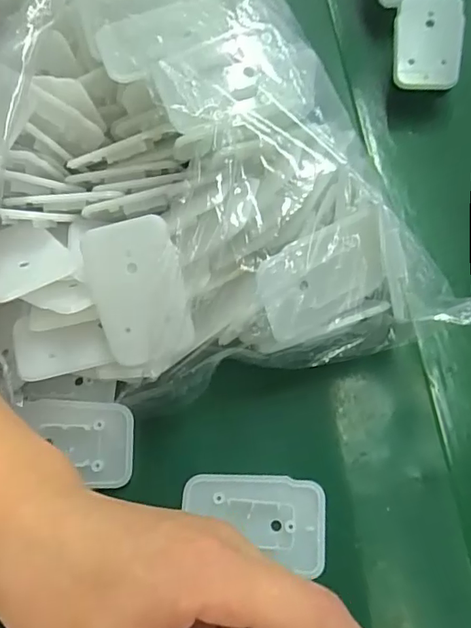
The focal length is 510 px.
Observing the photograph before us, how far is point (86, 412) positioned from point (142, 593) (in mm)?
132

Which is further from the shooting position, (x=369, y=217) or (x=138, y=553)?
(x=369, y=217)

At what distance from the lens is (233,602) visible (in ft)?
0.487

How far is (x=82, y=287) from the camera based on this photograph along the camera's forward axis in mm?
249

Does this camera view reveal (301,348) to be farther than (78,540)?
Yes

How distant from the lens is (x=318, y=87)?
0.331 m

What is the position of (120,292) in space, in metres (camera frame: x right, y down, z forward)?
(-0.056, -0.011, 0.247)

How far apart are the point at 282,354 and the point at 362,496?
7.9 cm

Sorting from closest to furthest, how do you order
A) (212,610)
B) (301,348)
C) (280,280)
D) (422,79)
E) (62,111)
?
(212,610)
(280,280)
(301,348)
(62,111)
(422,79)

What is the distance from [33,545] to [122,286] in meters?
0.125

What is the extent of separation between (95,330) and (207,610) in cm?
15.9

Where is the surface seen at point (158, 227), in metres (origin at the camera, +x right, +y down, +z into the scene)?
(-0.037, -0.042, 0.247)

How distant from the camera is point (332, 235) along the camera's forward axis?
0.757 ft

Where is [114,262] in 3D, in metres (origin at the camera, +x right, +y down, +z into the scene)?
(-0.059, -0.025, 0.247)

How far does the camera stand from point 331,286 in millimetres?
237

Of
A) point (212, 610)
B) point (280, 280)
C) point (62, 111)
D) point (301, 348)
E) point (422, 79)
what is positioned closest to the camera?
point (212, 610)

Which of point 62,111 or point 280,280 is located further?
point 62,111

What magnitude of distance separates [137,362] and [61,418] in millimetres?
54

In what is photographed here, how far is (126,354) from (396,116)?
26.2 centimetres

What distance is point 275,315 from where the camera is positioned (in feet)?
0.771

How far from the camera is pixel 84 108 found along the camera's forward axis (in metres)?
0.292

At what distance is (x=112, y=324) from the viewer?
0.252 meters

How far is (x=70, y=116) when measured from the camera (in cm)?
29.1
